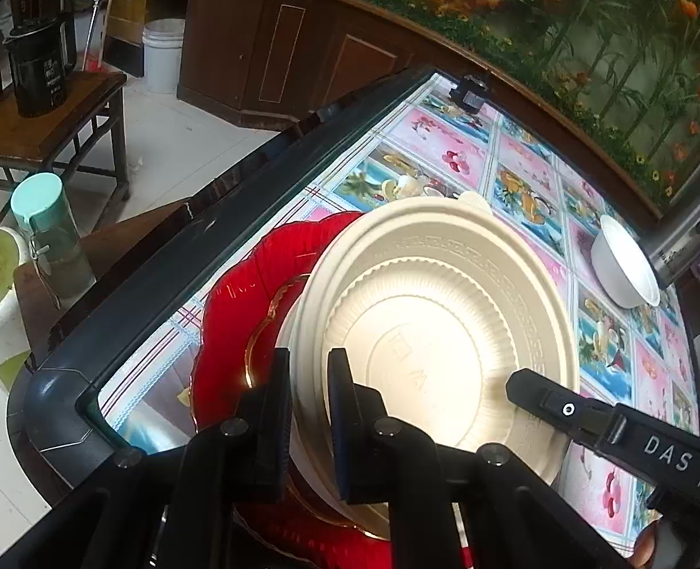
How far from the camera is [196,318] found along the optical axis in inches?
7.06

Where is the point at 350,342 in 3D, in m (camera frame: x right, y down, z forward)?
(0.000, 0.024, 0.146)

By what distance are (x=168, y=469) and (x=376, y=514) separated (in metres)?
0.066

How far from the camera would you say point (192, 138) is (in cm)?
128.2

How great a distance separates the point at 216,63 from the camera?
4.016ft

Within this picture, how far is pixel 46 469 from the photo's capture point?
105mm

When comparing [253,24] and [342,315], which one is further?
[253,24]

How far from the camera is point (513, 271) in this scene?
0.513 ft

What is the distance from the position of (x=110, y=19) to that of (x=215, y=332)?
2.186m

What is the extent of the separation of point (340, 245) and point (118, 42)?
214.2 cm

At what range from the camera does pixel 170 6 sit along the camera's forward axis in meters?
1.235

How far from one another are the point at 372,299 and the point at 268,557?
13.1 centimetres

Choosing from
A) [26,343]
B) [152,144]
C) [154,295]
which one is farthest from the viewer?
[152,144]

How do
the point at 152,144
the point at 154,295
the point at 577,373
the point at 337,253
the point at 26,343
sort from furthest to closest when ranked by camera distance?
1. the point at 152,144
2. the point at 26,343
3. the point at 154,295
4. the point at 577,373
5. the point at 337,253

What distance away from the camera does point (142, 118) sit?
125.5 cm

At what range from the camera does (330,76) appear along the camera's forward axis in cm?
127.0

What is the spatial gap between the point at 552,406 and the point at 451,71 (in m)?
1.300

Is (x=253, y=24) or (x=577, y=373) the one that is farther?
(x=253, y=24)

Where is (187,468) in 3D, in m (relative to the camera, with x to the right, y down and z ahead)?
(-0.032, 0.039, 0.060)

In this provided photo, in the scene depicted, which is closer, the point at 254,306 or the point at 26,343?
the point at 254,306

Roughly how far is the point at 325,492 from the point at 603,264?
1.411 feet

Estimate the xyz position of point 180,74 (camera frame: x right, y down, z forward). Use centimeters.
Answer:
(-77.8, -99.6, 131.2)

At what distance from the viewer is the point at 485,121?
1.772 ft
